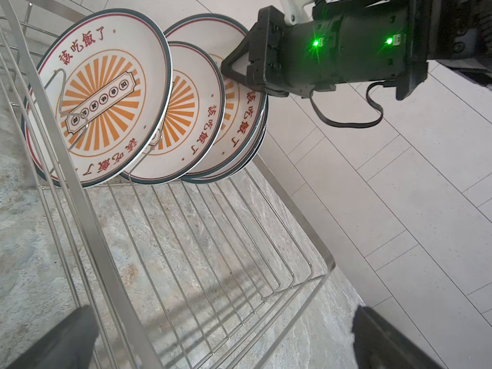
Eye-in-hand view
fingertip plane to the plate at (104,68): 24.1 cm
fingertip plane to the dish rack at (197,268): 20.0 cm
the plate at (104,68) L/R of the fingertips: Left
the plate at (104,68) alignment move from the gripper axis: 12.2 cm left, 4.4 cm up
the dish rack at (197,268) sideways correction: 3.1 cm left
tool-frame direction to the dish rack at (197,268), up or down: Down
